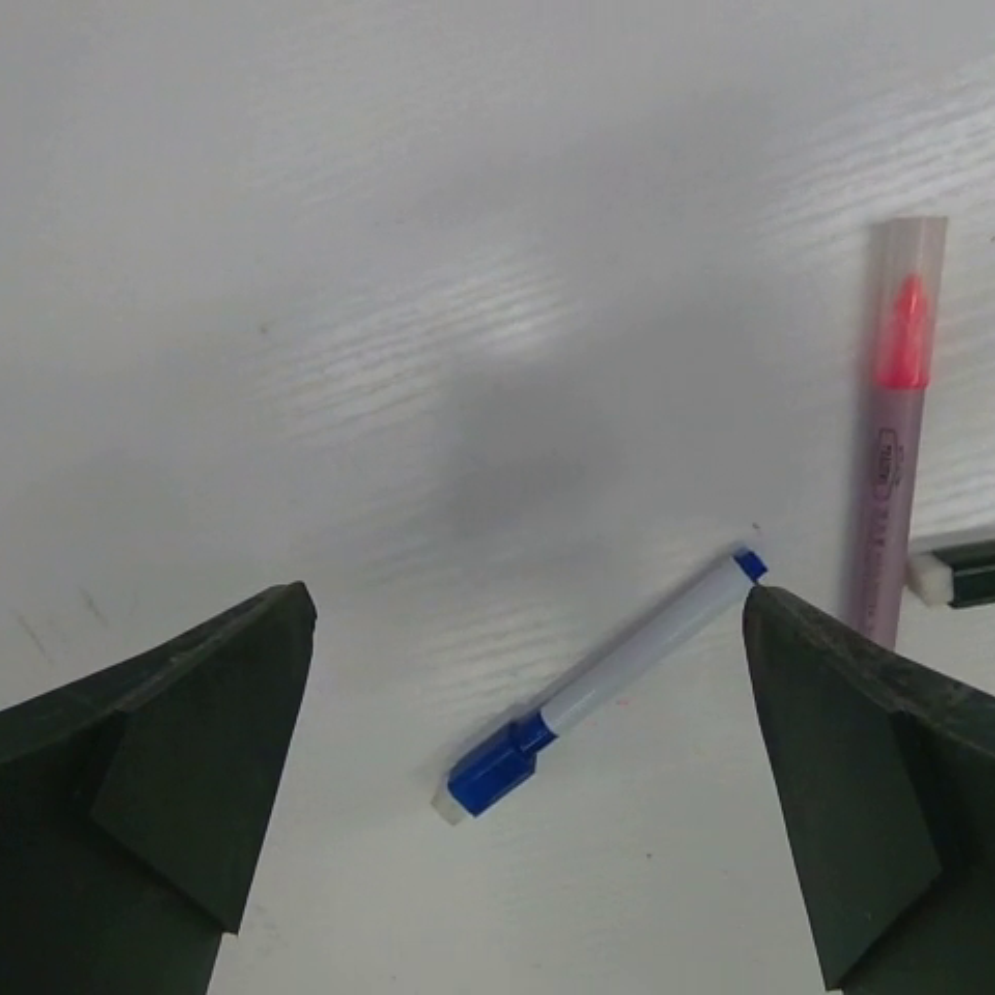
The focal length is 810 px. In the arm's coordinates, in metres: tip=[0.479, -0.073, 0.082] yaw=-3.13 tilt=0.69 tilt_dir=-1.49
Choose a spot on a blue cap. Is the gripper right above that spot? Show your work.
Blue cap: at (492, 772)
Where the gripper would land: (550, 524)
Offset right in the picture ~ -0.016 m
Offset up in the picture ~ -0.067 m
Picture right, in the arm's axes = (cos(yaw), sin(yaw)) = (cos(-3.13), sin(-3.13)) = (-1.000, -0.012)
Picture up, in the arm's axes = (-sin(yaw), cos(yaw)) = (0.012, -1.000)
Move = offset right * picture right + offset up * picture up = -0.016 * (-1.000, -0.012) + (-0.067) * (0.012, -1.000) = (0.015, 0.067) m
Target = tip + move = (0.479, -0.073) + (0.015, 0.067) = (0.494, -0.006) m
Length of the move = sqrt(0.015**2 + 0.067**2) = 0.069 m
Lined up (within 0.02 m)? 0.069 >= 0.02, so no
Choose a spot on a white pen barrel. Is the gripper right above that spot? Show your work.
White pen barrel: at (722, 589)
Where the gripper would land: (550, 524)
Offset right in the picture ~ 0.045 m
Offset up in the picture ~ -0.017 m
Picture right, in the arm's axes = (cos(yaw), sin(yaw)) = (cos(-3.13), sin(-3.13)) = (-1.000, -0.012)
Picture up, in the arm's axes = (-sin(yaw), cos(yaw)) = (0.012, -1.000)
Move = offset right * picture right + offset up * picture up = 0.045 * (-1.000, -0.012) + (-0.017) * (0.012, -1.000) = (-0.045, 0.016) m
Target = tip + move = (0.479, -0.073) + (-0.045, 0.016) = (0.434, -0.057) m
Length of the move = sqrt((-0.045)**2 + 0.016**2) = 0.048 m
Lined up (within 0.02 m)? 0.048 >= 0.02, so no
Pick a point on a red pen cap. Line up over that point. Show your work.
Red pen cap: at (915, 239)
Where the gripper would land: (550, 524)
Offset right in the picture ~ 0.086 m
Offset up in the picture ~ 0.069 m
Picture right, in the arm's axes = (cos(yaw), sin(yaw)) = (cos(-3.13), sin(-3.13)) = (-1.000, -0.012)
Picture up, in the arm's axes = (-sin(yaw), cos(yaw)) = (0.012, -1.000)
Move = offset right * picture right + offset up * picture up = 0.086 * (-1.000, -0.012) + 0.069 * (0.012, -1.000) = (-0.085, -0.070) m
Target = tip + move = (0.479, -0.073) + (-0.085, -0.070) = (0.394, -0.143) m
Length of the move = sqrt((-0.085)**2 + (-0.070)**2) = 0.110 m
Lined up to begin with (within 0.02 m)? 0.110 >= 0.02, so no
